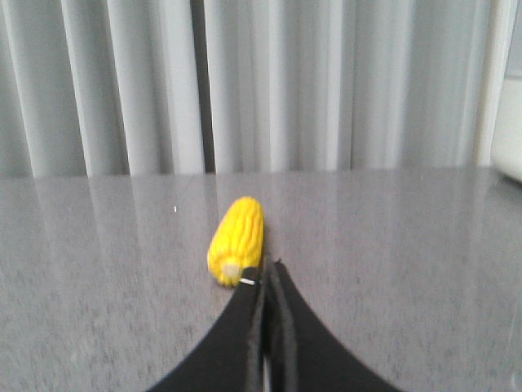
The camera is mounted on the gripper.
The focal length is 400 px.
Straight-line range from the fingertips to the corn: twenty-seven centimetres.
